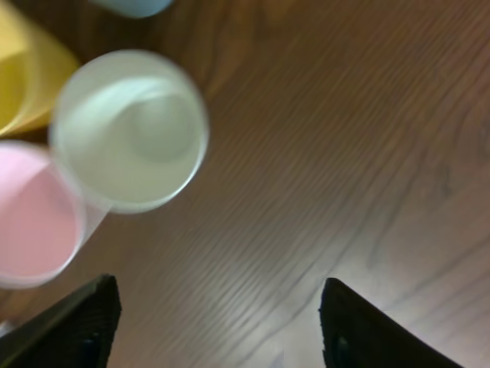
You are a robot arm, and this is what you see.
How far ahead of your fingertips is the pink cup, counting only the way the gripper faces in cm? Round it. Say it as you would aloud.
nine centimetres
Determine the left-right offset of the pink cup from the fingertips. Report lengths in cm. Round it. Say it as you would aloud.
left twelve centimetres
